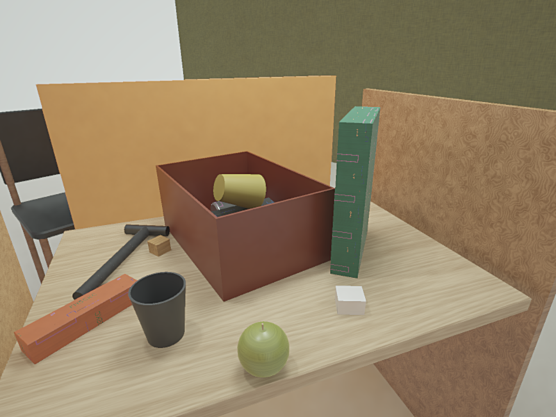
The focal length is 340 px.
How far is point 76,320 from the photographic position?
0.543 meters

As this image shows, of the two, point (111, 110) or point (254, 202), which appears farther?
point (111, 110)

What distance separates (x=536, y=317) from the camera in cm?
66.1

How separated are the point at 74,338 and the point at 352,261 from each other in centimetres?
50.4

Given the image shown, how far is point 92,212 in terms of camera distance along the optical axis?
41.81 inches

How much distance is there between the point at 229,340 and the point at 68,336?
0.826 ft

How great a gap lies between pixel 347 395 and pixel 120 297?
88.0 cm

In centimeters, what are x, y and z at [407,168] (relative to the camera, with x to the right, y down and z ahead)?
(35.5, -10.9, 93.6)

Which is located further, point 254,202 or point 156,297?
point 254,202

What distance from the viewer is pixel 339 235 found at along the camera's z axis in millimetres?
671

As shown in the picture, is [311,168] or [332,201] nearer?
[332,201]

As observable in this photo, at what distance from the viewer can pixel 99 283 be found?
667mm

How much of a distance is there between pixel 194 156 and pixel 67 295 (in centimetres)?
57.9

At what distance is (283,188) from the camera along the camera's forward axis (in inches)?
33.64

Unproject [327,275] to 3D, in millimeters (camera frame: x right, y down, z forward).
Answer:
(103, 138, 707)

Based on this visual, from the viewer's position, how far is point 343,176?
622 mm

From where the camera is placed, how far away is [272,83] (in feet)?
3.637
